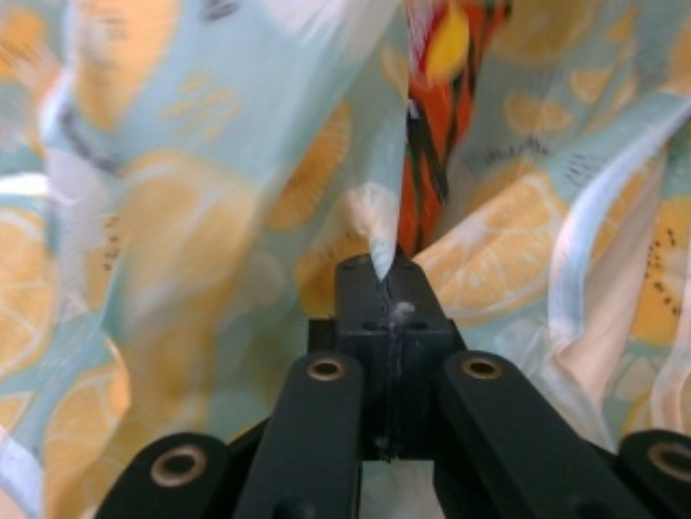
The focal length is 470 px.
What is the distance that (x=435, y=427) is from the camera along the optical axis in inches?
3.13

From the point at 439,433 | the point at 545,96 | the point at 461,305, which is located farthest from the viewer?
the point at 545,96

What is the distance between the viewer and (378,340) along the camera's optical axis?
81 millimetres

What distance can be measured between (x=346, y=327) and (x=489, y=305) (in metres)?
0.08

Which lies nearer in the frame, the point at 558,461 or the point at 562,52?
the point at 558,461

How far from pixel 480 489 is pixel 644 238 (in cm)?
18.7

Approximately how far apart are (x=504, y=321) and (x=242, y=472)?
4.30 inches

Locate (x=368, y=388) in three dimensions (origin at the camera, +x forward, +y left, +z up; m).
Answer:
(0.082, -0.004, -0.023)

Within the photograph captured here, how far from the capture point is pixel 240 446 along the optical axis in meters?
0.06

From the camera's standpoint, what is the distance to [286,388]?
67 millimetres

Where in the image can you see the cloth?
[204,217]

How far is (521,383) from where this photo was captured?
0.222ft

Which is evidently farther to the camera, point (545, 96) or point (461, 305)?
point (545, 96)

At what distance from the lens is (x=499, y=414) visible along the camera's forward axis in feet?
0.20

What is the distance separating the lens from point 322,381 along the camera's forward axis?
0.07 m

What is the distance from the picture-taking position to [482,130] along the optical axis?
21.6cm

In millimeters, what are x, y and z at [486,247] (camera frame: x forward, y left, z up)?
(147, -44, 4)

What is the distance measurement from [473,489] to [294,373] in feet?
0.10
